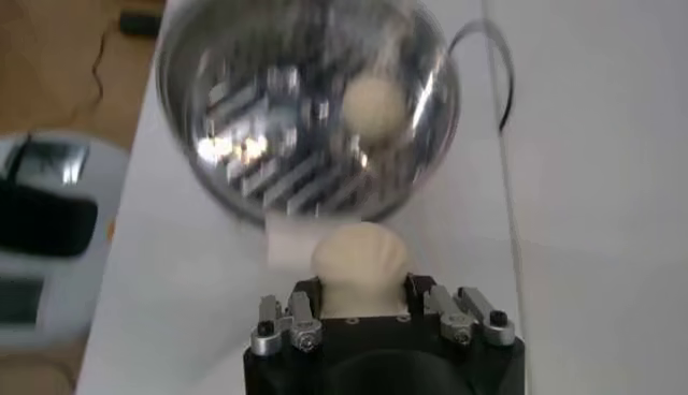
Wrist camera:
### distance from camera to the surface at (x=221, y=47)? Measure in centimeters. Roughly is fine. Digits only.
42

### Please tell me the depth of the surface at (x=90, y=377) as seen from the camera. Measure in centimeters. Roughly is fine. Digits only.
43

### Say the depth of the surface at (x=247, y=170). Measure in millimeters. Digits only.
383

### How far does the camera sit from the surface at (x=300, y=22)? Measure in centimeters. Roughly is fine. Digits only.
44

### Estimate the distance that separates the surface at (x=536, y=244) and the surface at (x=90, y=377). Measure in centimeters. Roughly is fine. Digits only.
67

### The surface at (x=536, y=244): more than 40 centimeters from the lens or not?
Yes

